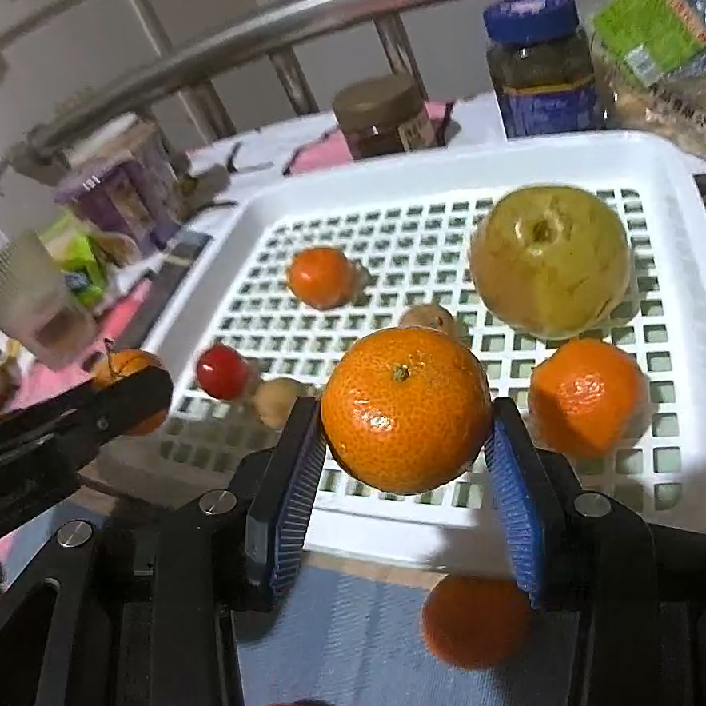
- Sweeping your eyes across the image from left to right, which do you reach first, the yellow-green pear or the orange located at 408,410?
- The orange
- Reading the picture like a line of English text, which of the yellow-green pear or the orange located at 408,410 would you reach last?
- The yellow-green pear
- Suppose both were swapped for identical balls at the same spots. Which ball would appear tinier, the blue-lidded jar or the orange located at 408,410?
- The blue-lidded jar
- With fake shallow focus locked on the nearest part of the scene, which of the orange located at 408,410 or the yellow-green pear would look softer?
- The yellow-green pear
